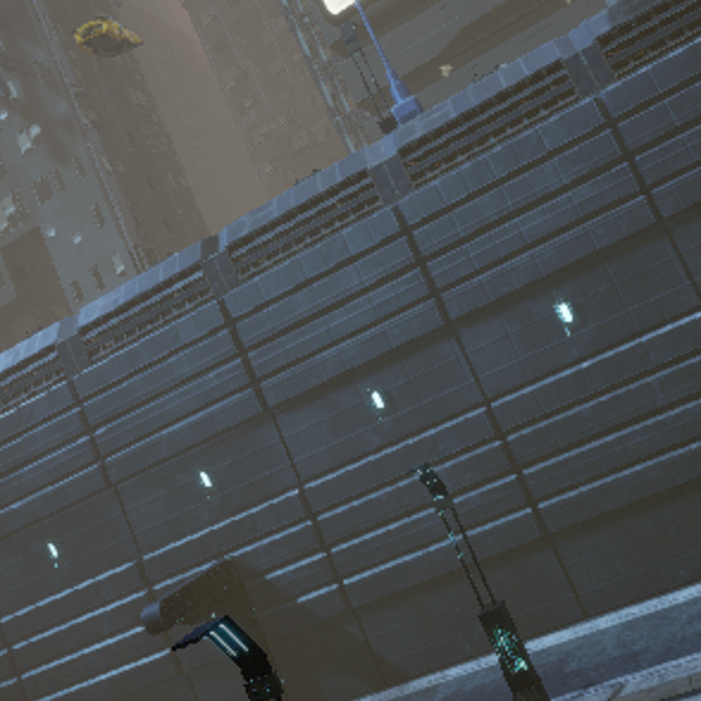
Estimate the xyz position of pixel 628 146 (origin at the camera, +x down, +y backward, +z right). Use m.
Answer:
(-5.12, -18.15, 6.97)

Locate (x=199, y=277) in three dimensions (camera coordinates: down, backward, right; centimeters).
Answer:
(-232, -2362, -452)

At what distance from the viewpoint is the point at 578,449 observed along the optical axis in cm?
1926

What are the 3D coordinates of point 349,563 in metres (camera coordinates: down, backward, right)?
(5.81, -21.86, 0.07)

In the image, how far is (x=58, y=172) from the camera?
4268 centimetres

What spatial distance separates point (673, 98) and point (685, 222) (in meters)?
3.05

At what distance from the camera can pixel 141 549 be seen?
24709 millimetres

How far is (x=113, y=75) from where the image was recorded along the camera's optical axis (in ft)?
157

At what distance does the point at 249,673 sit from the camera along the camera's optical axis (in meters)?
8.87

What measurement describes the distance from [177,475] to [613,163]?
51.0 feet

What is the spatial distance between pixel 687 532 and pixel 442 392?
7.01 m

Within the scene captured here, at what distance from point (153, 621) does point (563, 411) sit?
452 inches

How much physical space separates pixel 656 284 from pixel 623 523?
604cm

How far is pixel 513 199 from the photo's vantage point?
19.3 m

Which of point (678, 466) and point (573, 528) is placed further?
point (573, 528)

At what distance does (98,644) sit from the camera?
2538cm

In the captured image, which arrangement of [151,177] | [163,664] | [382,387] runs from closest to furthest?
[382,387] → [163,664] → [151,177]

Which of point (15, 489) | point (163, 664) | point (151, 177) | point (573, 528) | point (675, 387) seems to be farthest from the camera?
point (151, 177)

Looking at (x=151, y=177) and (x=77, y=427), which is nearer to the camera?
(x=77, y=427)

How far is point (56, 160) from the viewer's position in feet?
139

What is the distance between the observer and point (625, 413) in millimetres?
18683

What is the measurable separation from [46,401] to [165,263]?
231 inches

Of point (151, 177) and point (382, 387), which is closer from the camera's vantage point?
point (382, 387)
